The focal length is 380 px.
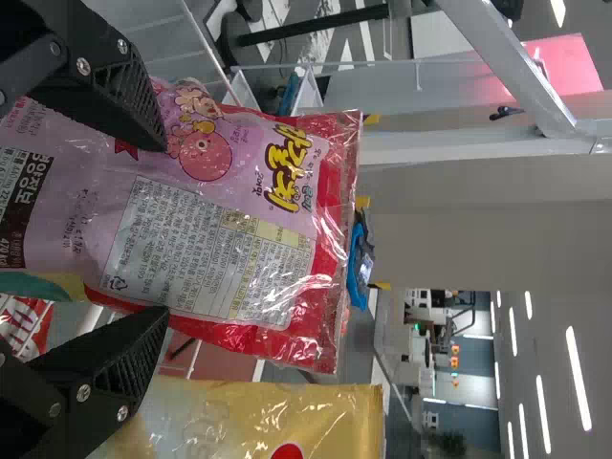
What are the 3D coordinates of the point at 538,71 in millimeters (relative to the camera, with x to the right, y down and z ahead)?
(123, -84, 200)

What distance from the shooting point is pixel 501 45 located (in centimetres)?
18.6

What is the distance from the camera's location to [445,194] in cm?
158.2

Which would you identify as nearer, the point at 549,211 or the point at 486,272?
the point at 549,211

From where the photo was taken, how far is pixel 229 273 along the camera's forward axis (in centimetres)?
17.7

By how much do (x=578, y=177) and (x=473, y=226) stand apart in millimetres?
419

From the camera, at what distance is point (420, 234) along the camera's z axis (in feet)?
5.818

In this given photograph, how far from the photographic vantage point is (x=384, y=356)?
5866mm

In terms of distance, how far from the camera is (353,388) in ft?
0.549

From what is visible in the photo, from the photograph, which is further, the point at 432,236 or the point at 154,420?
the point at 432,236

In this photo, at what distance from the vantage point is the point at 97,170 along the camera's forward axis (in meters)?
0.162

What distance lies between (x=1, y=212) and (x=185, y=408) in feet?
0.346

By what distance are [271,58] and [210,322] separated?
2722 millimetres

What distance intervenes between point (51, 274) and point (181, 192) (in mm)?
62

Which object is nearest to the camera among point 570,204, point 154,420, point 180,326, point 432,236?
point 154,420

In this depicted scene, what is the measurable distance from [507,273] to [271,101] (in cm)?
175.5

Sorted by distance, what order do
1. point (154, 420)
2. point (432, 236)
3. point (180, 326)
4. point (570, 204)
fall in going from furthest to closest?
point (432, 236) → point (570, 204) → point (180, 326) → point (154, 420)

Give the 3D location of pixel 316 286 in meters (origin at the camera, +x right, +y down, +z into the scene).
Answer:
(0.003, 0.032, 0.207)

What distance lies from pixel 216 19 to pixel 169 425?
7.351 ft

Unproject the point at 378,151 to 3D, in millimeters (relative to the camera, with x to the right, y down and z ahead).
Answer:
(48, -54, 269)

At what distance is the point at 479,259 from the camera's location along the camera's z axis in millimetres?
1812

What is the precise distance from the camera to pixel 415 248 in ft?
6.107

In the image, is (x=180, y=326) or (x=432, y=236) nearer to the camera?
(x=180, y=326)
